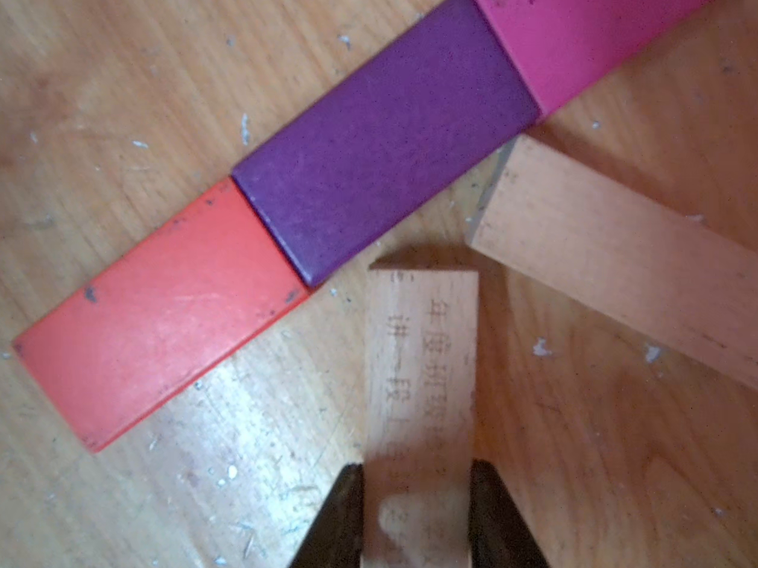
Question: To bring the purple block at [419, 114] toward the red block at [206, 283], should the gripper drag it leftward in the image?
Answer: yes

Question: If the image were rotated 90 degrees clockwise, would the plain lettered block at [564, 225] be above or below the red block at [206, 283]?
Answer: below

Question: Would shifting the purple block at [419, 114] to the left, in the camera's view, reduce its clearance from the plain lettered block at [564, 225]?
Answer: no

